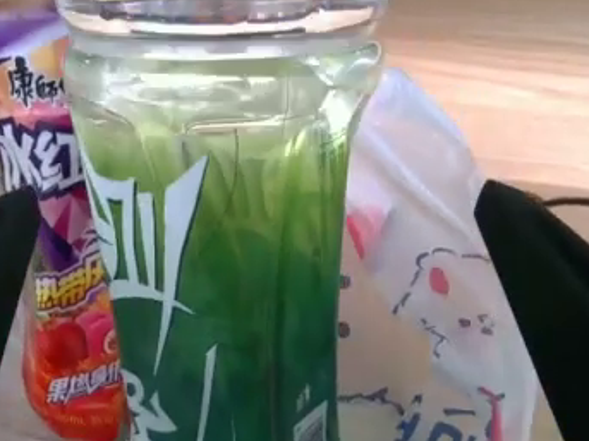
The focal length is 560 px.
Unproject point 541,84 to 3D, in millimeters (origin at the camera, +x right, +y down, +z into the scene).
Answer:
(185, -103, 451)

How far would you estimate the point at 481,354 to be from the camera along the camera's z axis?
0.654ft

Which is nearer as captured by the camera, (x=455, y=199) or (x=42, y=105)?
(x=42, y=105)

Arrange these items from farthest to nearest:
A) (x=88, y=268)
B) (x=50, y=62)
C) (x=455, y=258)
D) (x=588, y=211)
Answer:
(x=588, y=211) > (x=455, y=258) > (x=88, y=268) > (x=50, y=62)

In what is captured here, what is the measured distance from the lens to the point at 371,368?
0.246m

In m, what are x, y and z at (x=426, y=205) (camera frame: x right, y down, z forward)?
(0.054, -0.006, 0.242)

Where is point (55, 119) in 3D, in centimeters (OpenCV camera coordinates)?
(-6.8, -2.9, 15.2)

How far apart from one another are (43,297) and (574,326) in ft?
0.517

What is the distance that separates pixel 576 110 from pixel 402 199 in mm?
274

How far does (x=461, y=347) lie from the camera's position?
0.208 m

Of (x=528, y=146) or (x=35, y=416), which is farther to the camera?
(x=528, y=146)

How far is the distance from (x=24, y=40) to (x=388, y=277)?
0.573ft

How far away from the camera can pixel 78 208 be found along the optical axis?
0.552 feet

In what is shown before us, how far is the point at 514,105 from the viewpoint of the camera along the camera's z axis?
18.18 inches

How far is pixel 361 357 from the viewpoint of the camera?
25.5 cm

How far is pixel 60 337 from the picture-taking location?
0.192m

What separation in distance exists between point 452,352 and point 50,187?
5.89 inches

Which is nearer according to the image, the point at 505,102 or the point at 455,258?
the point at 455,258

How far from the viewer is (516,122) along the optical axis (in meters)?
0.467

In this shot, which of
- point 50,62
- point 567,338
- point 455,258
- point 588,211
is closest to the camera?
point 567,338

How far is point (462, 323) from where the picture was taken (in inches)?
8.41

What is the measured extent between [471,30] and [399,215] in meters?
0.251
